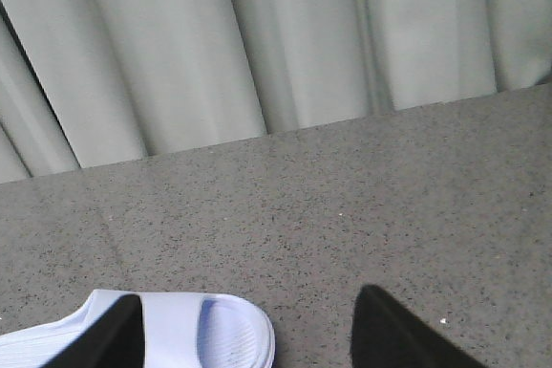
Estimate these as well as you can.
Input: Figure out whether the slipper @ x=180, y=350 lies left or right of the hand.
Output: left
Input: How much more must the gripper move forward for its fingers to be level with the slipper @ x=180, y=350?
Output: about 14.6 centimetres
